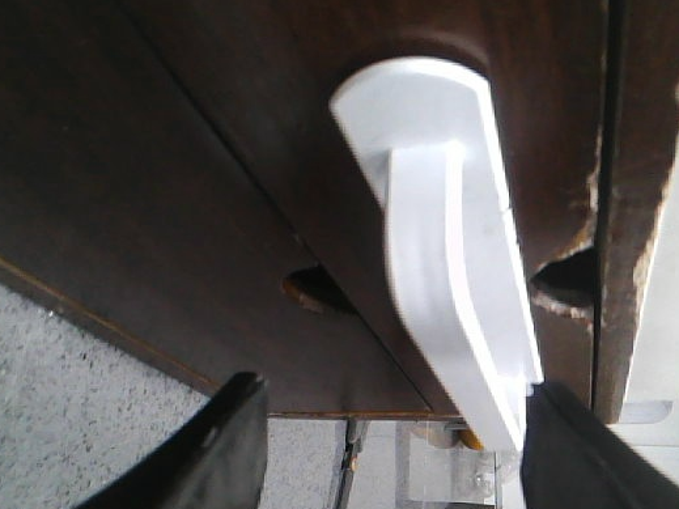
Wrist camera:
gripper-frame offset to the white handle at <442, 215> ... right 1 centimetre, up 3 centimetres, forward 2 centimetres
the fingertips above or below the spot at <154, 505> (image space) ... above
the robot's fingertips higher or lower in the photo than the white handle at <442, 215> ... lower
